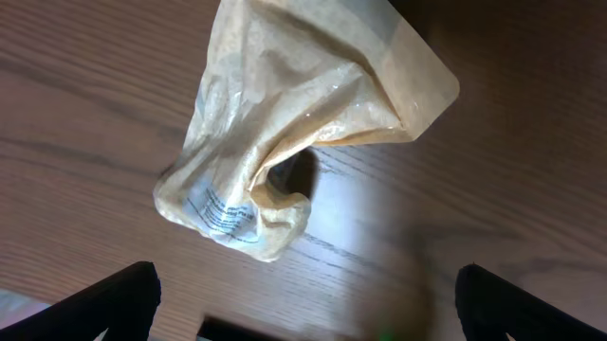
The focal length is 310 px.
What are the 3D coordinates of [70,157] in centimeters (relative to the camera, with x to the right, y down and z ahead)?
(-20.2, -1.1, 26.1)

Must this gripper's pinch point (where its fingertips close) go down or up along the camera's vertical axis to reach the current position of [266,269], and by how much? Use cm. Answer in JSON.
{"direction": "down", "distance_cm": 5.8}

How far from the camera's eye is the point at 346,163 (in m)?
0.24

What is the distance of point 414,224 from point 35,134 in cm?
32.5

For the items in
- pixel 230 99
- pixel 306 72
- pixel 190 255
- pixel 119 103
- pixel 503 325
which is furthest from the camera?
pixel 190 255

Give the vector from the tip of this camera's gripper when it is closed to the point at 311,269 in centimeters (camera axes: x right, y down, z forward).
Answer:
(0.6, 5.6, 18.4)

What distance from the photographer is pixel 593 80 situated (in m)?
0.20

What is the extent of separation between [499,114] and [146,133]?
0.26m

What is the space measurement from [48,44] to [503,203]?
0.36 m

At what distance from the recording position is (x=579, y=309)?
0.863ft

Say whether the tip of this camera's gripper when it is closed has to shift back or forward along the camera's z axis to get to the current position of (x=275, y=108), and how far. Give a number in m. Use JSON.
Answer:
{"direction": "forward", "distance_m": 0.085}

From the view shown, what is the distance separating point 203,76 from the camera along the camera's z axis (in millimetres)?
220

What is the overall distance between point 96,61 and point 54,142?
0.09 metres

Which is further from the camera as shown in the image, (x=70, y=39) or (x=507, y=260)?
(x=507, y=260)

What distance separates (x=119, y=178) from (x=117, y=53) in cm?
10.4

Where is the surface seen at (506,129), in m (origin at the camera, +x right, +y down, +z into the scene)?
(0.140, -0.029, 0.213)

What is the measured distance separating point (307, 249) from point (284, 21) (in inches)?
7.17

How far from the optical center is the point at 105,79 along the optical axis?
0.23 m

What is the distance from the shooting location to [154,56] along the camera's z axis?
220mm

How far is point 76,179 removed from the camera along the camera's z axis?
0.27 m

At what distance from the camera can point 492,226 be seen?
9.57 inches

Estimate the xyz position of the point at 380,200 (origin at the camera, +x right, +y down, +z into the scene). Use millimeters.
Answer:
(60, 23, 245)

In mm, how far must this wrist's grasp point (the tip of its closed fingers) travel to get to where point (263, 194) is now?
103

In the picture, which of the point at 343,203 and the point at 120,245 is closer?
the point at 343,203

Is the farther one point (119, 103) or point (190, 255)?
point (190, 255)

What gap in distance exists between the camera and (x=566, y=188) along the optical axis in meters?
0.23

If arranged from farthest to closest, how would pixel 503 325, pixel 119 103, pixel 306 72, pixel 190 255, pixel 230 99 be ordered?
pixel 190 255, pixel 119 103, pixel 230 99, pixel 306 72, pixel 503 325
